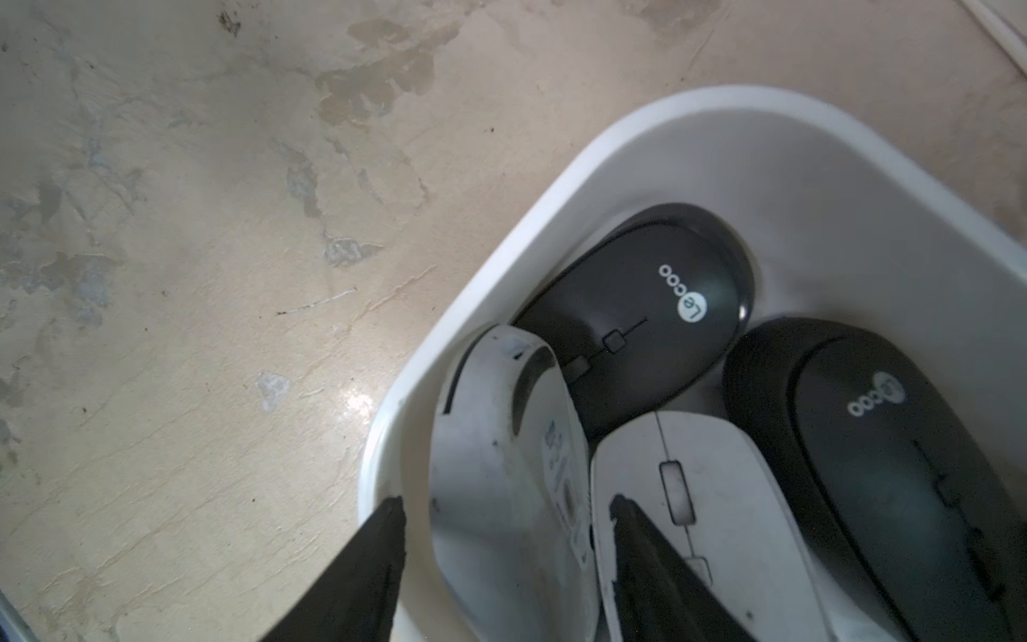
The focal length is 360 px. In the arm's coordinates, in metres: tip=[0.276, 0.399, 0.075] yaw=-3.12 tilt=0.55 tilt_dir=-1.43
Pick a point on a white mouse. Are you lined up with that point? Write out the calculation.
White mouse: at (679, 462)
Where the gripper would land: (510, 523)
Error right in the picture: about 0.054 m
Error up in the picture: about 0.009 m
Picture right, in the arm's axes = (cos(yaw), sin(yaw)) = (cos(-3.12), sin(-3.12)) = (-1.000, -0.022)
Picture up, in the arm's axes = (-sin(yaw), cos(yaw)) = (0.022, -1.000)
Move = error right * picture right + error up * picture up = 0.054 * (-1.000, -0.022) + 0.009 * (0.022, -1.000) = (-0.054, -0.010) m
Target = tip + move = (0.276, 0.399) + (-0.054, -0.010) = (0.222, 0.389) m
Distance to move = sqrt((-0.054)^2 + (-0.010)^2) = 0.055 m
Lined up (within 0.02 m)? 0.055 >= 0.02, so no
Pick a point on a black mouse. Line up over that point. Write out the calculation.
Black mouse: at (640, 315)
Where the gripper would land: (510, 523)
Error right in the picture: about 0.043 m
Error up in the picture: about 0.054 m
Picture right, in the arm's axes = (cos(yaw), sin(yaw)) = (cos(-3.12), sin(-3.12)) = (-1.000, -0.022)
Picture up, in the arm's axes = (-sin(yaw), cos(yaw)) = (0.022, -1.000)
Move = error right * picture right + error up * picture up = 0.043 * (-1.000, -0.022) + 0.054 * (0.022, -1.000) = (-0.042, -0.055) m
Target = tip + move = (0.276, 0.399) + (-0.042, -0.055) = (0.234, 0.344) m
Distance to move = sqrt((-0.042)^2 + (-0.055)^2) = 0.069 m
Lined up before moving (within 0.02 m)? 0.069 >= 0.02, so no
